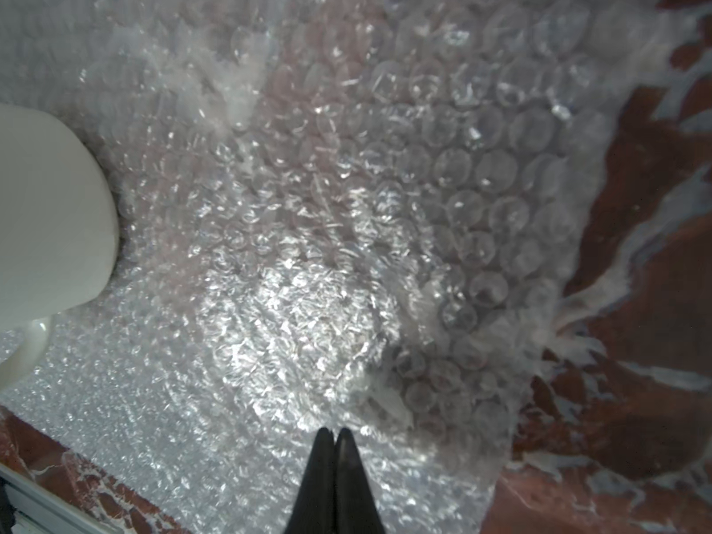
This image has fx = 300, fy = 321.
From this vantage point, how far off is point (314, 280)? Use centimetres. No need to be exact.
11 centimetres
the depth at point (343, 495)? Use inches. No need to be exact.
3 inches
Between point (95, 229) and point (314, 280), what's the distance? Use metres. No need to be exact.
0.10 metres
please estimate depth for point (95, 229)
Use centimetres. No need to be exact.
12 centimetres
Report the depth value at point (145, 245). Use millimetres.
128 millimetres
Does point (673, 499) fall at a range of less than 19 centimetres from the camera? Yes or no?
yes
